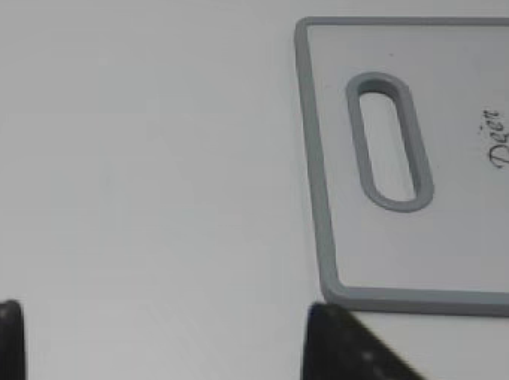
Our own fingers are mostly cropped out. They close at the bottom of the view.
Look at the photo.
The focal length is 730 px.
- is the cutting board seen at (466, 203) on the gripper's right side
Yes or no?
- Yes
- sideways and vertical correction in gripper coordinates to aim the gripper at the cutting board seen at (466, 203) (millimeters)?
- Right by 172mm, down by 92mm
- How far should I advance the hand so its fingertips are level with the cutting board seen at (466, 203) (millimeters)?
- 275mm
